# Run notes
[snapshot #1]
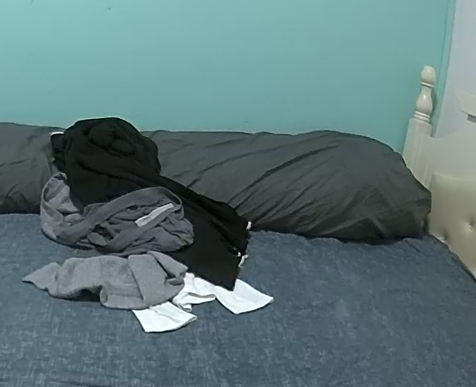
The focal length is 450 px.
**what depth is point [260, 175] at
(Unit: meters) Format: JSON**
{"answer_m": 1.23}

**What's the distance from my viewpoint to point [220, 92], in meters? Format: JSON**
{"answer_m": 1.42}

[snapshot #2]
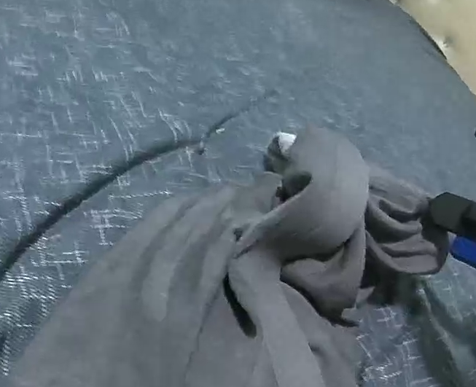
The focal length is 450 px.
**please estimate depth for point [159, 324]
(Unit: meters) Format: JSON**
{"answer_m": 0.13}

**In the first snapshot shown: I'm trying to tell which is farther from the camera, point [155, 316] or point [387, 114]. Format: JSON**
{"answer": "point [387, 114]"}

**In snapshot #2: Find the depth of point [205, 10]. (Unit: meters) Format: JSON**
{"answer_m": 0.45}

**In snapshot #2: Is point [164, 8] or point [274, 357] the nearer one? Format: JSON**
{"answer": "point [274, 357]"}

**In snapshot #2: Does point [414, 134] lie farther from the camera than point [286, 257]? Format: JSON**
{"answer": true}

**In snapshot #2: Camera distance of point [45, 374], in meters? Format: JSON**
{"answer_m": 0.11}

